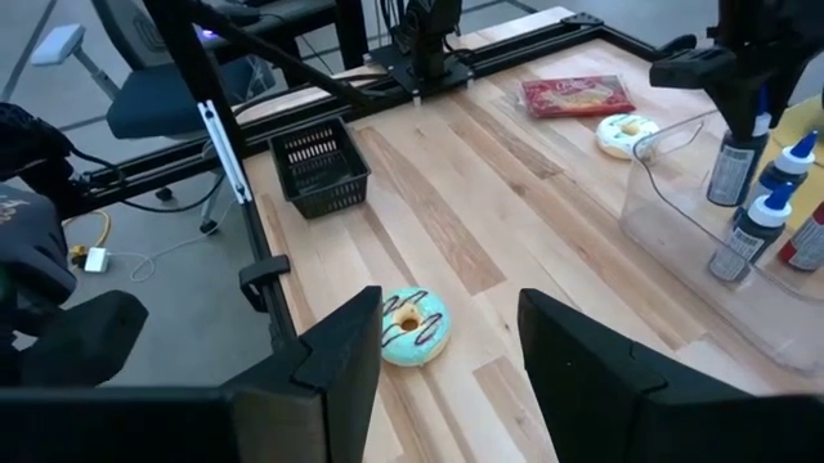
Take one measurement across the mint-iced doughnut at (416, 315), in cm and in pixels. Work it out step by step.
True size: about 7.8 cm
Edges: (415, 288), (415, 365)
Apparent size = 365 - 288 = 77 px
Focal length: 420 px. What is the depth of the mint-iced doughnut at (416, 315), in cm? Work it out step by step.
Depth = focal length * true size / apparent size = 420 * 7.8 / 77 = 42.5 cm
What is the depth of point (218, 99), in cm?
60.3
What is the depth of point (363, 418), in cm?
8.5
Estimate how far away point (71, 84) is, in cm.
288.9
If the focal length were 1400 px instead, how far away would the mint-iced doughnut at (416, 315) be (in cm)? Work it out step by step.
Depth = focal length * true size / apparent size = 1400 * 7.8 / 77 = 141.8 cm
